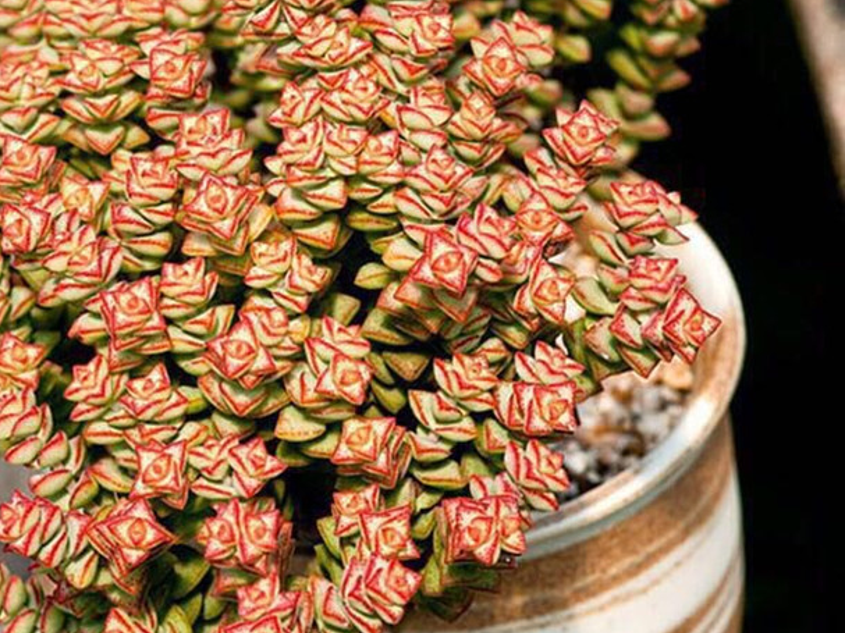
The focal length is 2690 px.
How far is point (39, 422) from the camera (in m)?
0.47
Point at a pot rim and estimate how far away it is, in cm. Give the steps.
Location: (686, 425)
Opposite edges: (550, 553), (734, 283)
Span in the image = sqrt((734 - 550)**2 + (553 - 283)**2) = 327 px
True span ~ 6.3 cm
Distance = focal length * true span / span in the image = 2690 * 6.3 / 327 = 51.8 cm
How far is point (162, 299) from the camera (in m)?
0.47
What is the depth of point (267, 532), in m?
0.45
